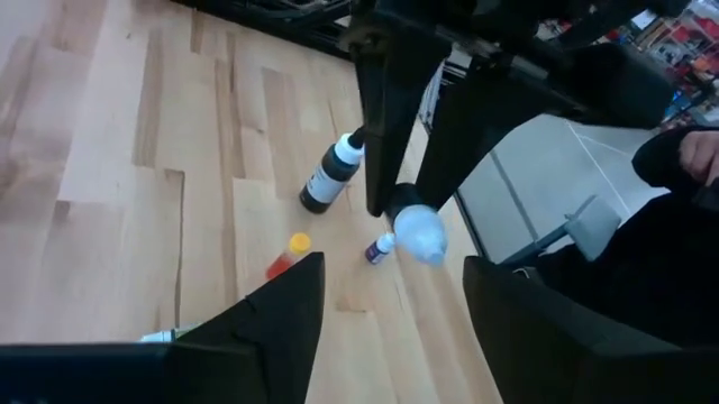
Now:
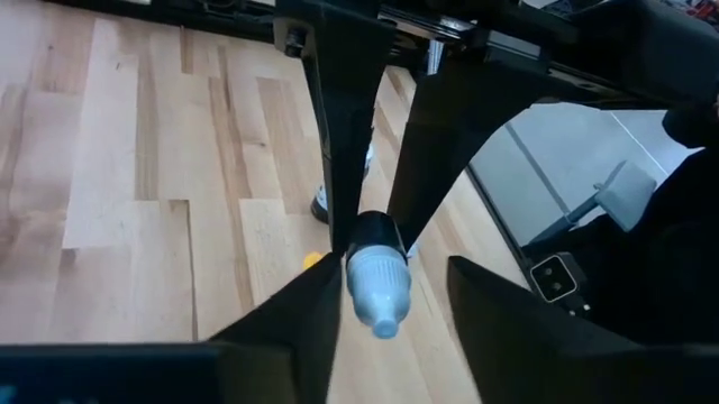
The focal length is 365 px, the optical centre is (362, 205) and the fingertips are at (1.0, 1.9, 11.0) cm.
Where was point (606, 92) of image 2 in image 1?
[589, 112]
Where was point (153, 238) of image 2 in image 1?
[146, 202]
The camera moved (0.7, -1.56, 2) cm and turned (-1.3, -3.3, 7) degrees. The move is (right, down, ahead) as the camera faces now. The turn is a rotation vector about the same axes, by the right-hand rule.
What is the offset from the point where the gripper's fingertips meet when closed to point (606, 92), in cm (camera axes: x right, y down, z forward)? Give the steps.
Match in image 1: (589, 112)
Lens distortion: small
Corrected for the turn = (589, 112) rotated by (1.3, 3.3, -7) degrees = (607, 70)
Parallax in y = 70 - 92 = -22 px
Pixels from centre = 70 - 205 = -135 px
Depth = (focal length * move down - pixels from centre * move ahead) / parallax = (365 * (-1.56) - (-135) * 2) / (-22) = (-569.4 - (-270)) / (-22) = -299.4 / (-22) = 13.6 cm
Right of the camera = (x - centre x) * depth / focal length = (606 - 362) * 13.6 / 365 = 9.1 cm
Down from the camera = (y - centre y) * depth / focal length = (92 - 205) * 13.6 / 365 = -4.2 cm
Offset = (right, down, depth) - fingertips = (9.1, -4.2, 13.6) - (1.0, 1.9, 11.0) = (8.1, -6.1, 2.6) cm
Would the fingertips close on that exact spot? no
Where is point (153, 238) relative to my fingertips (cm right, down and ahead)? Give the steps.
Match in image 1: (146, 202)
Lens distortion: small
Corrected for the turn = (146, 202) rotated by (1.3, 3.3, -7) degrees = (174, 218)
Parallax in x = 174 - 153 = 21 px
Pixels from centre = 174 - 362 = -188 px
Depth = (focal length * move right - pixels from centre * move ahead) / parallax = (365 * 0.7 - (-188) * 2) / 21 = (255.5 - (-376)) / 21 = 631.5 / 21 = 30.1 cm
Right of the camera ~ -17.5 cm
Down from the camera ~ 2.7 cm
Offset = (right, down, depth) - fingertips = (-17.5, 2.7, 30.1) - (1.0, 1.9, 11.0) = (-18.5, 0.8, 19.1) cm
Would the fingertips close on that exact spot? no
